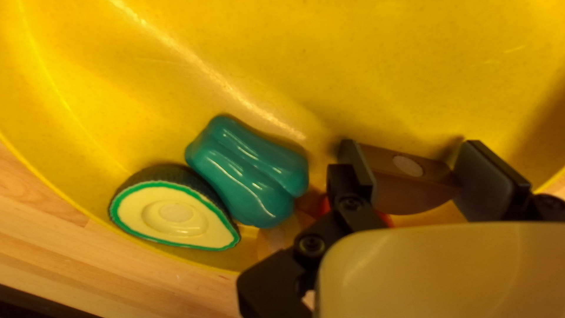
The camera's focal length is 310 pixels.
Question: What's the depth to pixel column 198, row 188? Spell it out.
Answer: fourteen centimetres

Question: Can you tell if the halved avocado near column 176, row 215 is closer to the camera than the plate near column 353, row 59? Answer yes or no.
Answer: no

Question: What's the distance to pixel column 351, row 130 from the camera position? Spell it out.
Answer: fifteen centimetres

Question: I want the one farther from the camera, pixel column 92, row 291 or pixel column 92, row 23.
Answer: pixel column 92, row 291

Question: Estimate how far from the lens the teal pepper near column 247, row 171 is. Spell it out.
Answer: fourteen centimetres

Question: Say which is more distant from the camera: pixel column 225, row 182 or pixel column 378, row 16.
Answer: pixel column 225, row 182

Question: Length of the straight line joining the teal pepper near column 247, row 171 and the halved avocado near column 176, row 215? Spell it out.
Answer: four centimetres

